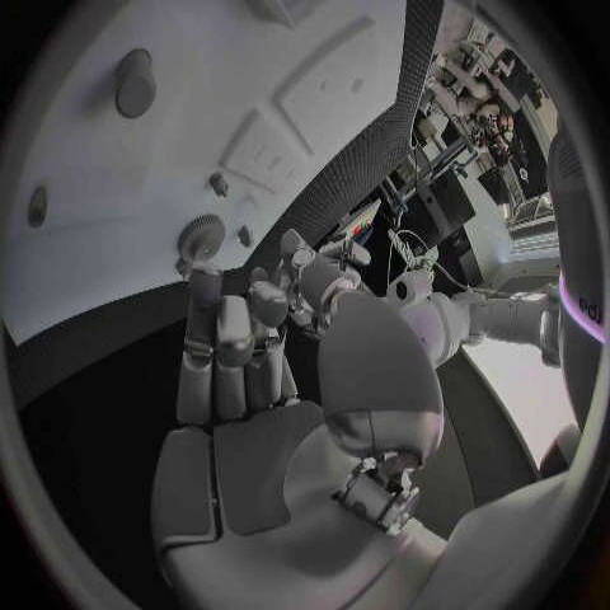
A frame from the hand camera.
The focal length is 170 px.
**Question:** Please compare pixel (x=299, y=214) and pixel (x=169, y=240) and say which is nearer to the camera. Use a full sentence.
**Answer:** Of pixel (x=169, y=240) and pixel (x=299, y=214), the one nearer the lens is pixel (x=169, y=240).

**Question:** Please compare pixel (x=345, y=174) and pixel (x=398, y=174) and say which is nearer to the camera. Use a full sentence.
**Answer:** Of pixel (x=398, y=174) and pixel (x=345, y=174), the one nearer the lens is pixel (x=345, y=174).

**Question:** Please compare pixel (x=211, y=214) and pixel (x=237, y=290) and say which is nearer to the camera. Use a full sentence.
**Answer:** Of pixel (x=237, y=290) and pixel (x=211, y=214), the one nearer the lens is pixel (x=211, y=214).

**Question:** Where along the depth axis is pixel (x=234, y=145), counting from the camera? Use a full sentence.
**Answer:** Pixel (x=234, y=145) is at a depth of 0.115 m.

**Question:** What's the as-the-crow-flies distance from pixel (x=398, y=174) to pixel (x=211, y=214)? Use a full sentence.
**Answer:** A string stretched from pixel (x=398, y=174) to pixel (x=211, y=214) would measure 2.471 m.

